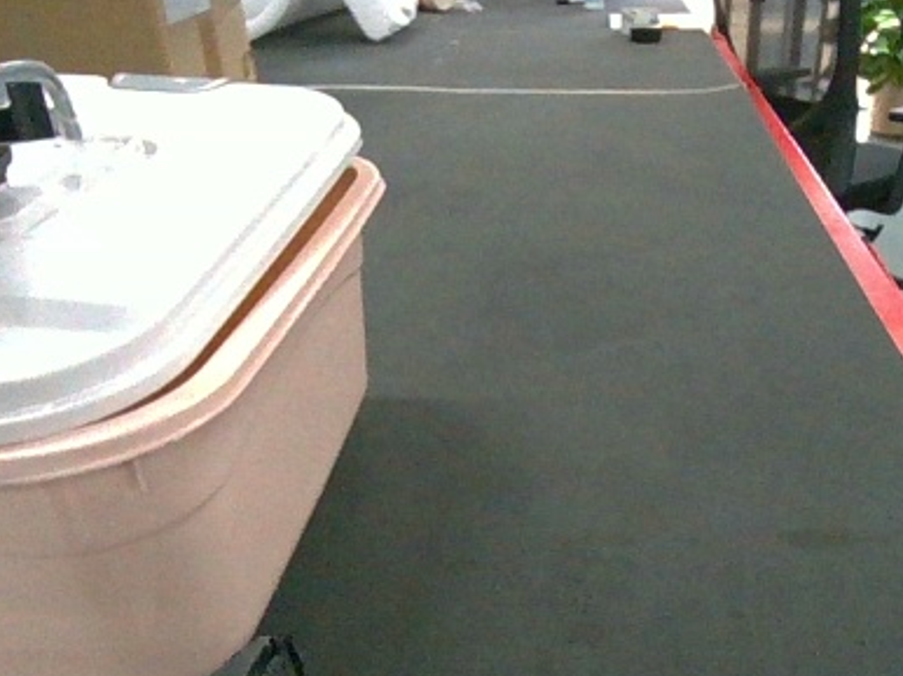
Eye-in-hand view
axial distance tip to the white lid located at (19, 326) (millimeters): 196
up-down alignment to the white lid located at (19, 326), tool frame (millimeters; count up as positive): -43
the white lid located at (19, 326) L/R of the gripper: left
